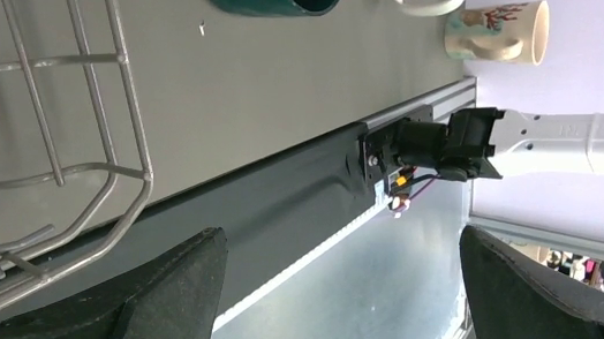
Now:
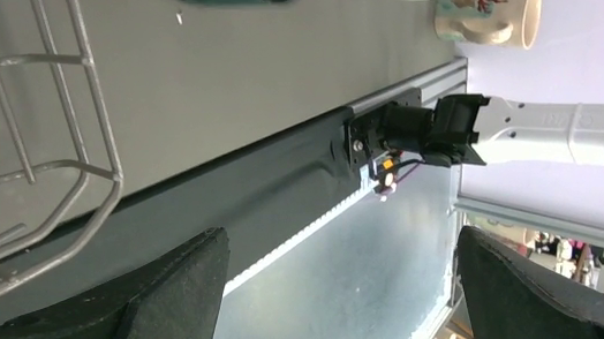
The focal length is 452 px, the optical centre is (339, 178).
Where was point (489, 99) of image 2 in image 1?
[503, 112]
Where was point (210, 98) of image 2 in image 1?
[230, 109]
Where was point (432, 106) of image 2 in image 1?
[445, 122]
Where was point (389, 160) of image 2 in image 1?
[401, 177]
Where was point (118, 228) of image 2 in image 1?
[139, 238]
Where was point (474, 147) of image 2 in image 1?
[490, 160]
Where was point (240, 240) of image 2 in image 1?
[258, 253]
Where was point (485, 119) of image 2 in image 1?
[501, 132]
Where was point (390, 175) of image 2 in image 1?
[403, 192]
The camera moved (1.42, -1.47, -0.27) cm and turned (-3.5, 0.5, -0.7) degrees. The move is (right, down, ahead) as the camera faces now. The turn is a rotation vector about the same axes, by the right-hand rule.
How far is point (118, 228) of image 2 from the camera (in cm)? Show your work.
Match in image 1: (139, 238)
Lens distortion: small
Without the rotation = (139, 238) rotated by (3.5, -0.5, 0.7) degrees = (135, 208)
Disparity in y = 208 − 228 = -20 px
Pixels from centre = 208 − 178 = 30 px
Depth = (focal length × move down − pixels from centre × move ahead) / disparity = (452 × (-1.47) − 30 × (-0.27)) / (-20) = (-664.44 − (-8.1)) / (-20) = -656.34 / (-20) = 32.8 cm
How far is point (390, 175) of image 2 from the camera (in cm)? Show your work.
Match in image 1: (403, 192)
Lens distortion: small
Without the rotation = (403, 192) rotated by (3.5, -0.5, 0.7) degrees = (399, 165)
Disparity in y = 165 − 175 = -10 px
Pixels from centre = 165 − 178 = -13 px
Depth = (focal length × move down − pixels from centre × move ahead) / disparity = (452 × (-1.47) − (-13) × (-0.27)) / (-10) = (-664.44 − 3.51) / (-10) = -667.95 / (-10) = 66.8 cm
